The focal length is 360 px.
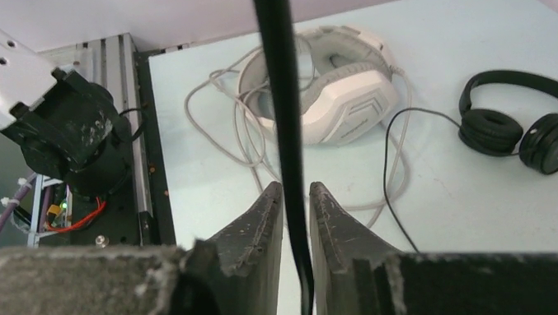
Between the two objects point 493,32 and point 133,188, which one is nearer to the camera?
point 133,188

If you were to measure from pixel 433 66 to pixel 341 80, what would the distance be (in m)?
0.230

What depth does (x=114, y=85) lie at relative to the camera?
1.809ft

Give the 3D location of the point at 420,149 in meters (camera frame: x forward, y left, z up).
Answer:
(0.443, -0.181, 0.011)

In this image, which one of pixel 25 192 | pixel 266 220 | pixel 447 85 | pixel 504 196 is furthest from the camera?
pixel 447 85

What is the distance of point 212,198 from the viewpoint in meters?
0.423

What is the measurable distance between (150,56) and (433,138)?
47.3 cm

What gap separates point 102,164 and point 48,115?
0.285ft

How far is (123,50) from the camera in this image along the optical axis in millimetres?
609

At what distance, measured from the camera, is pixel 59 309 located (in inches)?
1.29

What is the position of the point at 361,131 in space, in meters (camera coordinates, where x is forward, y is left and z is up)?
(0.422, -0.100, 0.032)

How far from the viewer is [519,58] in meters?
0.530

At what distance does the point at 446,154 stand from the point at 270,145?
22.2 centimetres

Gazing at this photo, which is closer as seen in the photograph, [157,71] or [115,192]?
[115,192]

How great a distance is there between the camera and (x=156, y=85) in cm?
55.0

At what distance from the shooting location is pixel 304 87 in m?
0.517

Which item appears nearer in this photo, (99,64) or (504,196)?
(504,196)

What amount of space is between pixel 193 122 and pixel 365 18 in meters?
0.360

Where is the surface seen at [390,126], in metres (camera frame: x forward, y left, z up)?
(0.462, -0.148, 0.042)

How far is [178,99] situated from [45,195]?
206 mm

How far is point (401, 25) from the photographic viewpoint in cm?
59.8

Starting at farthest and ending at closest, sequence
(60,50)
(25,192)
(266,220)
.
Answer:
(60,50) > (25,192) > (266,220)

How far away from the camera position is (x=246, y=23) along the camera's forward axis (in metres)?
0.678
